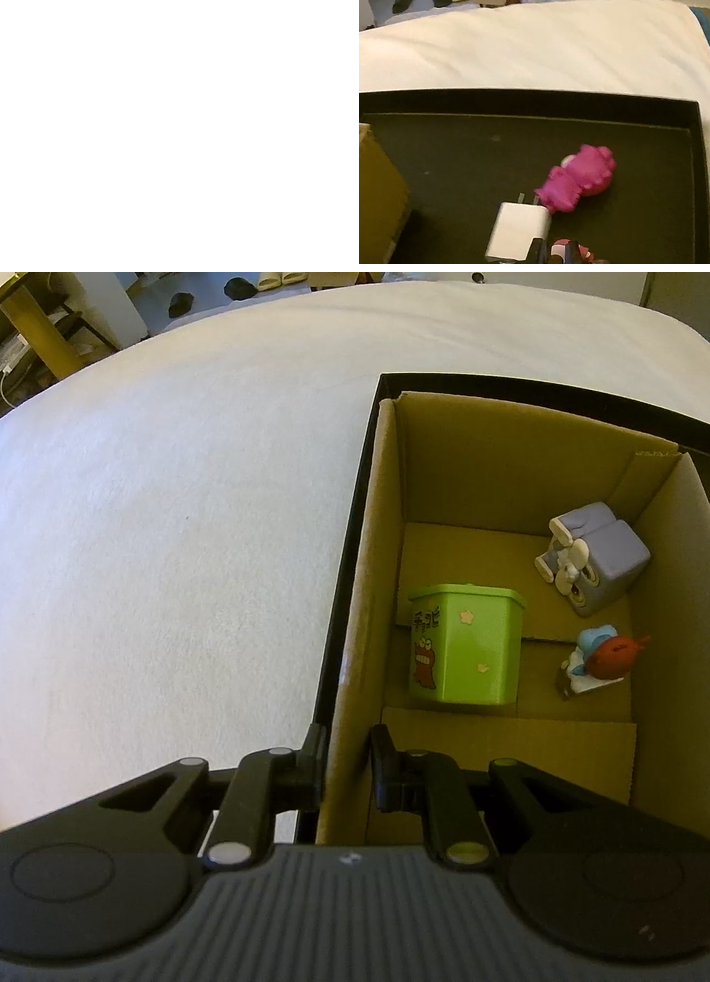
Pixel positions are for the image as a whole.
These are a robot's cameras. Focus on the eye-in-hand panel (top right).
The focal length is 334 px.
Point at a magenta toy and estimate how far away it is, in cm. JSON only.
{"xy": [579, 184], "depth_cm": 24.4}
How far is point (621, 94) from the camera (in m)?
0.297
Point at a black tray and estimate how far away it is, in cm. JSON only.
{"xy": [698, 185], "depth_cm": 24.6}
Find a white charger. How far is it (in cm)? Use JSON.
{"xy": [519, 236], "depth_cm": 22.8}
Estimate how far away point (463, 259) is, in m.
0.241
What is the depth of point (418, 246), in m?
0.253
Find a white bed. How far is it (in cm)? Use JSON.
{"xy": [502, 51], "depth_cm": 42.8}
